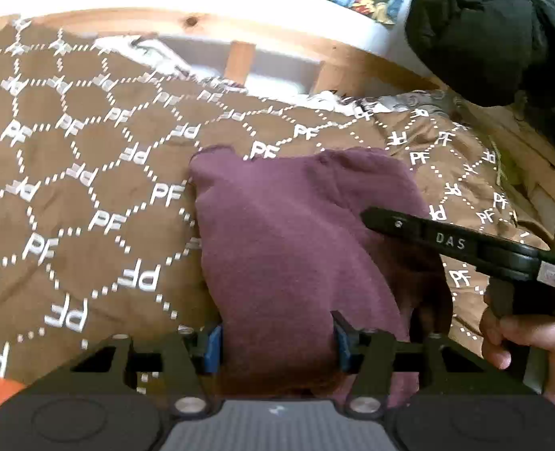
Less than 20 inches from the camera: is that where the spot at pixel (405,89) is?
Nope
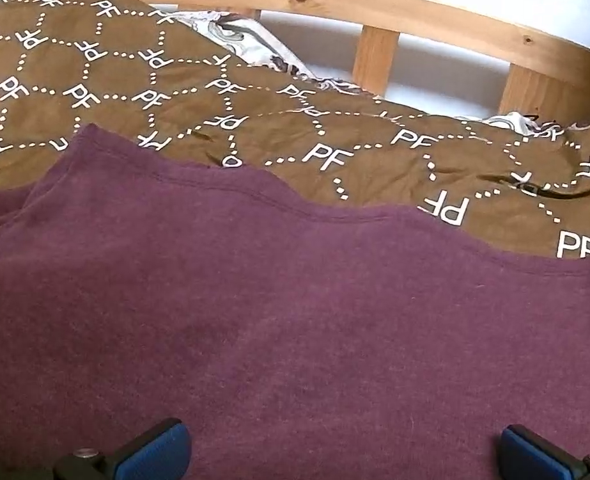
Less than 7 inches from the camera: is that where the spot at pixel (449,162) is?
Nope
